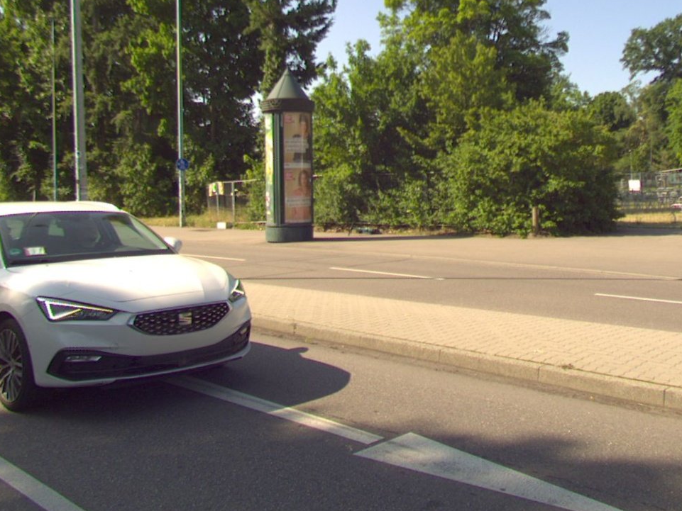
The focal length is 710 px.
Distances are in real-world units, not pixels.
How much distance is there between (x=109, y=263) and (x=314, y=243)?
55.2ft

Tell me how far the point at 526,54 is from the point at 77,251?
1913 inches

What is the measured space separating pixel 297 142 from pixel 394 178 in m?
4.59

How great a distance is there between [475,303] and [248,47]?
31635mm

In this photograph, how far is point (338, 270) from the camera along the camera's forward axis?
14.9 m

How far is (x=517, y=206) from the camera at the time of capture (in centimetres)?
2162

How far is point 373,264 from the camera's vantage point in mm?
16010

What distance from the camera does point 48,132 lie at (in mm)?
50796

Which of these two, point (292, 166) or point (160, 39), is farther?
point (160, 39)

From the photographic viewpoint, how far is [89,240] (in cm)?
711

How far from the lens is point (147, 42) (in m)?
37.4

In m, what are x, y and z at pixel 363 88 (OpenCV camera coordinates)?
(0.83, -5.76, 24.81)

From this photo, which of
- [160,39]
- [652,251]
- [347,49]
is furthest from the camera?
[160,39]

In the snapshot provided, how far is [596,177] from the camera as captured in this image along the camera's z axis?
2194 centimetres

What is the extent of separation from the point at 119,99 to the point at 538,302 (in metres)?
34.8

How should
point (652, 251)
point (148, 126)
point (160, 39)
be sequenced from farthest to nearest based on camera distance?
1. point (148, 126)
2. point (160, 39)
3. point (652, 251)

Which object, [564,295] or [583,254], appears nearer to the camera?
[564,295]

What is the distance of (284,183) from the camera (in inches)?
866

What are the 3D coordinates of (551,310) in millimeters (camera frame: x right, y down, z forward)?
(2799, 703, 9289)

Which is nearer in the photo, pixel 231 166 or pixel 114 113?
pixel 231 166

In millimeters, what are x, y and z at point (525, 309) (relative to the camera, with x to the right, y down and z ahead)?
(2491, 699, 9463)

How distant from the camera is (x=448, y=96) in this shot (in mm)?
23910

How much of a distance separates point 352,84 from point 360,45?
4.92 feet
